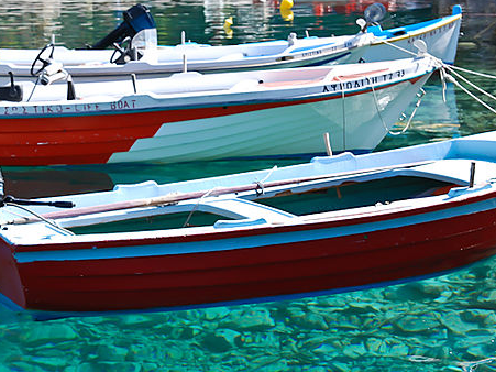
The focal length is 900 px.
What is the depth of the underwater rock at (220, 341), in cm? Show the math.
Opposite edges: (200, 342), (235, 342)
Actual size ≈ 25.6 cm
Size in pixels = 235 - 200 = 35 px
Distance = focal length × actual size / size in pixels = 900 × 25.6 / 35 = 658.3 cm
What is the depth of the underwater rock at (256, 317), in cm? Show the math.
Opposite edges: (233, 321), (270, 313)
Actual size ≈ 28.3 cm
Size in pixels = √((270 - 233)² + (321 - 313)²) = 38 px
Distance = focal length × actual size / size in pixels = 900 × 28.3 / 38 = 670.3 cm
